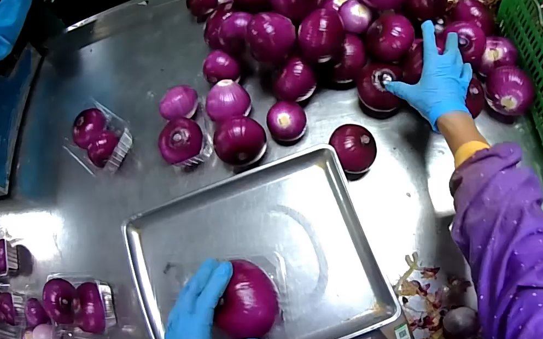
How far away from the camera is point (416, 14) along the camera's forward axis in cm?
51.5

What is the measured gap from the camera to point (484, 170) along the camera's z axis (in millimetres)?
304

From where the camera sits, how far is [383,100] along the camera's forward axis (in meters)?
0.55

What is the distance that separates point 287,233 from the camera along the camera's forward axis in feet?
1.41

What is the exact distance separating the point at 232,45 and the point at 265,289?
423mm

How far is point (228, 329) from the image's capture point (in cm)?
34.1

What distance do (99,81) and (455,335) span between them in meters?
0.94

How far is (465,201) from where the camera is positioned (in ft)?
1.04

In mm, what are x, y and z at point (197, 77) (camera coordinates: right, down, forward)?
(-160, -181, 667)

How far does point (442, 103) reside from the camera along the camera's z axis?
396mm

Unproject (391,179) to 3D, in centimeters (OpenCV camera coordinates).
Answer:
(19.8, 1.7, 53.6)

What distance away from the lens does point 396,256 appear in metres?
0.49

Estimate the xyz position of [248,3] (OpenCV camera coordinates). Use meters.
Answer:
(-0.061, -0.301, 0.576)

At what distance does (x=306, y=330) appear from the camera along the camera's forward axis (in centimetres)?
38.2

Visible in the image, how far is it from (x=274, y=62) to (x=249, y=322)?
396 mm
